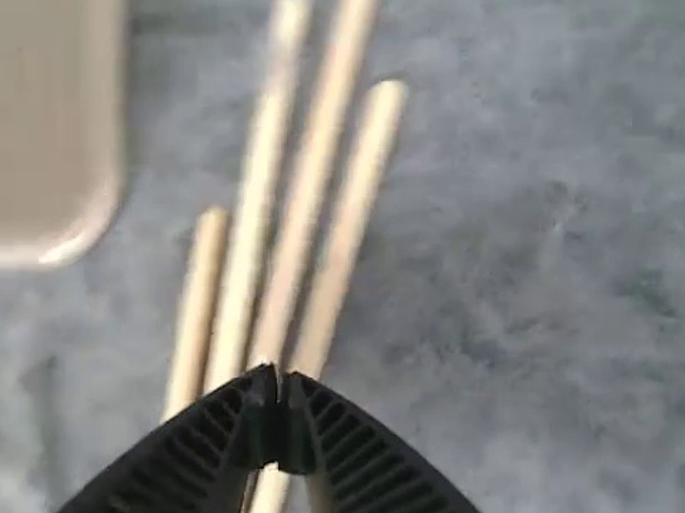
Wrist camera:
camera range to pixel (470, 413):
0.14 metres
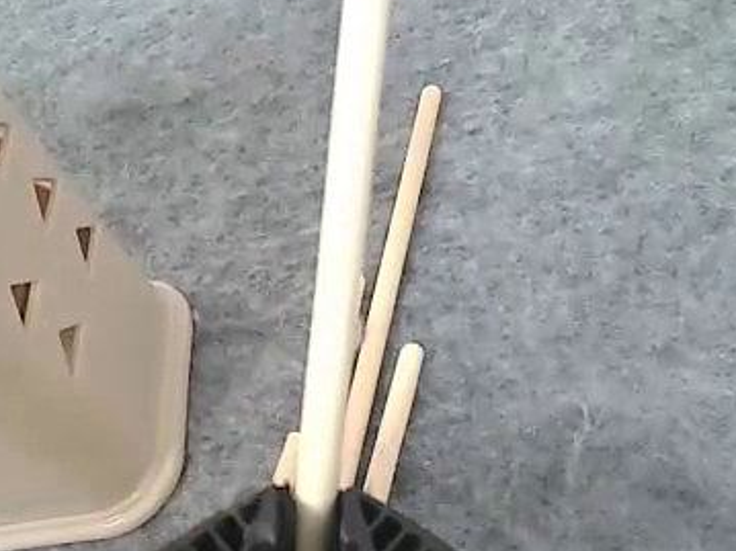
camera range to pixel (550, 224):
0.23 metres
